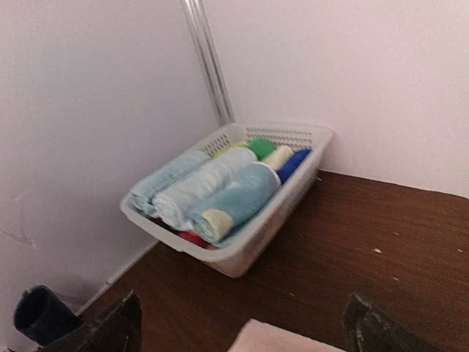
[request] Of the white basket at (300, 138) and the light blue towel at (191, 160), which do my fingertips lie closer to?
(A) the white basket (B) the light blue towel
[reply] (B) the light blue towel
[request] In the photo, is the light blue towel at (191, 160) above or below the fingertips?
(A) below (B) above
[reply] (B) above
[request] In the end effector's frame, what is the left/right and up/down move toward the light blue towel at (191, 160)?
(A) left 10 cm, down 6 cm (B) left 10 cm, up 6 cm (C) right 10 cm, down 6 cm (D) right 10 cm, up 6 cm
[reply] (A) left 10 cm, down 6 cm
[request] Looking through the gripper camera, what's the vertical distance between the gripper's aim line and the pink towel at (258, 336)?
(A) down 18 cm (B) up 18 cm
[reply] (A) down 18 cm
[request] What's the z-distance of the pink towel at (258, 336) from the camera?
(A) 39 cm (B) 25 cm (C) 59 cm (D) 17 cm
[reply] (B) 25 cm
